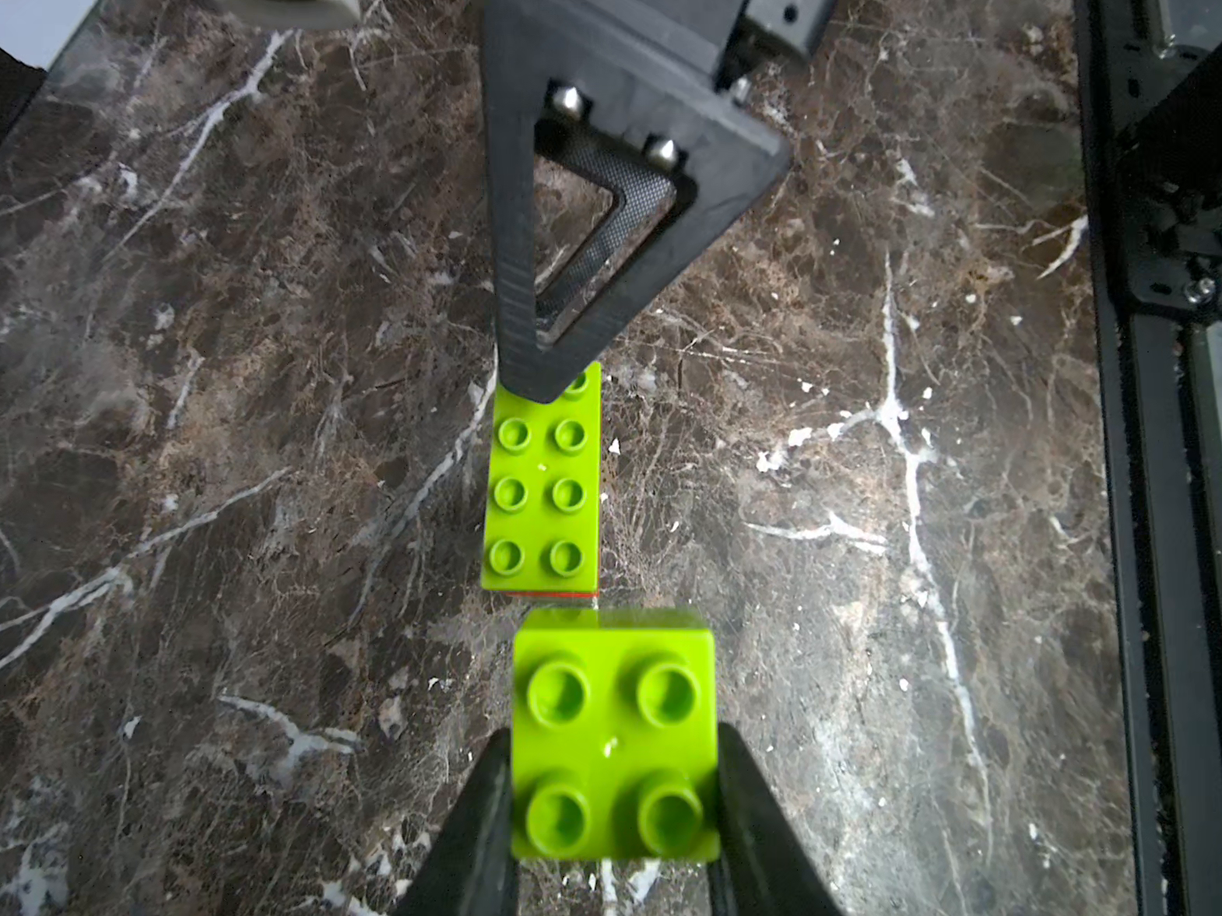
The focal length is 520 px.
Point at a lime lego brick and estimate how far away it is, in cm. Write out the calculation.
Pixel: (617, 714)
Opposite edges: (512, 734), (716, 735)
Span in the image = sqrt((716 - 512)**2 + (735 - 734)**2) = 204 px
True span ~ 3.0 cm
Distance from the camera = focal length * true span / span in the image = 520 * 3.0 / 204 = 7.6 cm
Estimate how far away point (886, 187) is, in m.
0.335
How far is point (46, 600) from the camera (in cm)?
26.3
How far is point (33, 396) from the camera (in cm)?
29.7
